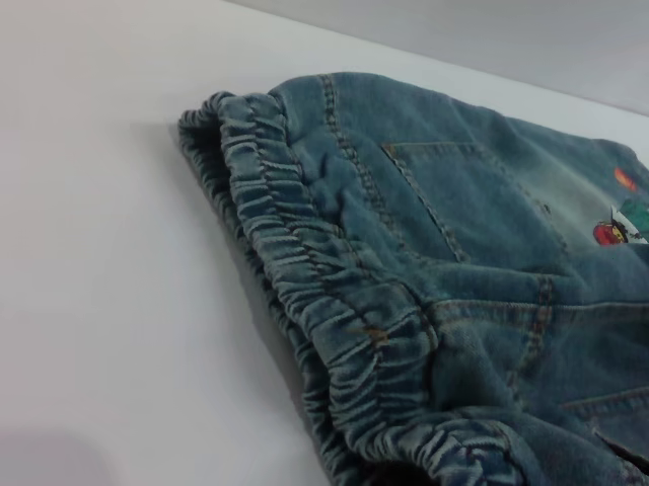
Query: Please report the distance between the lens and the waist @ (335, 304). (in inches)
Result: Around 11.5 inches.
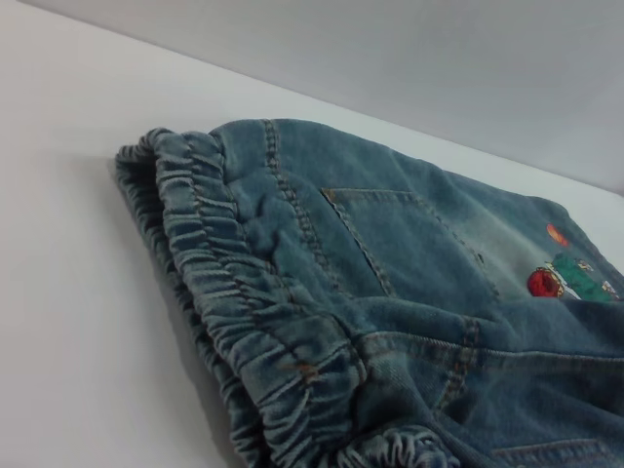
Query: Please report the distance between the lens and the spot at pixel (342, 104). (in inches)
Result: Around 21.3 inches.
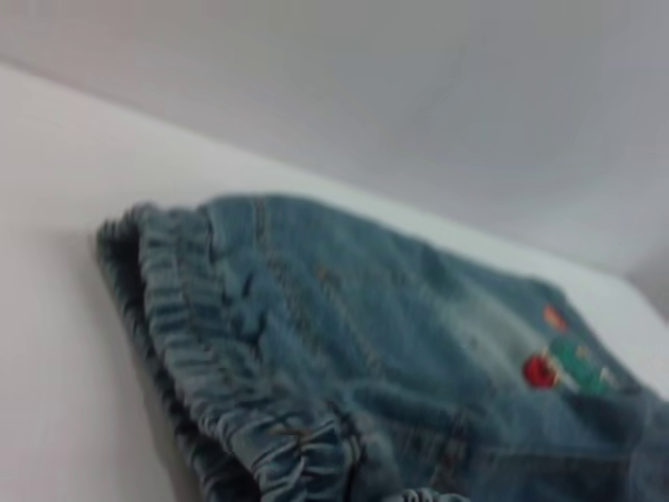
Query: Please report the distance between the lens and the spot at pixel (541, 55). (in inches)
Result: Around 19.7 inches.
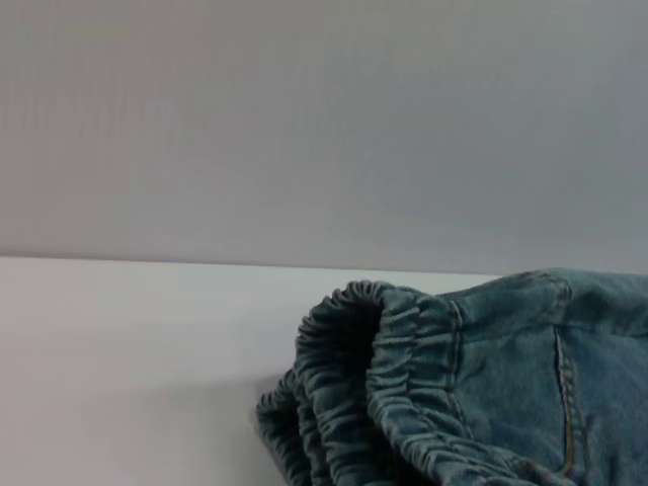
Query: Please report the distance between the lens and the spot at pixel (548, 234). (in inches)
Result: Around 18.8 inches.
